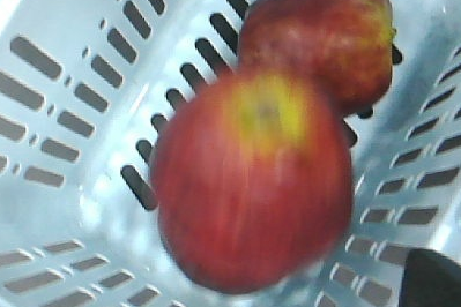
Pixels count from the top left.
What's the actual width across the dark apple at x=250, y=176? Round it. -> around 3 inches
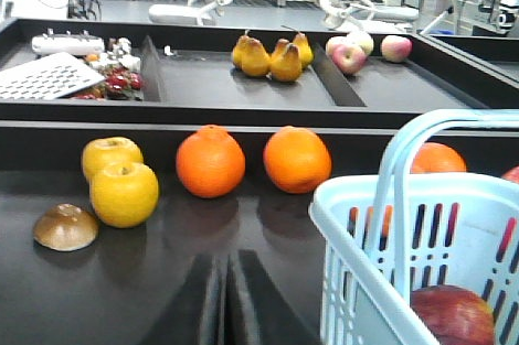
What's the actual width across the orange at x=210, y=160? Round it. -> around 3 inches
